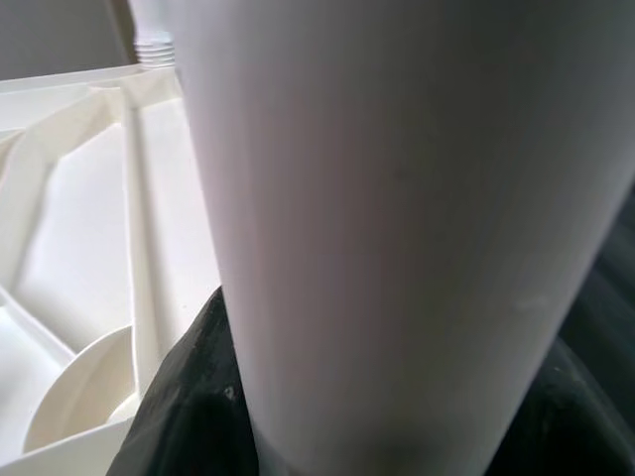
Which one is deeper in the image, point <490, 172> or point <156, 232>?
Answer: point <156, 232>
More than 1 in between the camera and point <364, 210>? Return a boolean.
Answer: true
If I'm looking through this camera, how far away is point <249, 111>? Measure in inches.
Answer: approx. 2.0 in
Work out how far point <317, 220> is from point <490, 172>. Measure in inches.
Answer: approx. 0.8 in
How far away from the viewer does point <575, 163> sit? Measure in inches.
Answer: approx. 2.0 in
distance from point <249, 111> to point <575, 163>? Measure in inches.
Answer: approx. 1.7 in
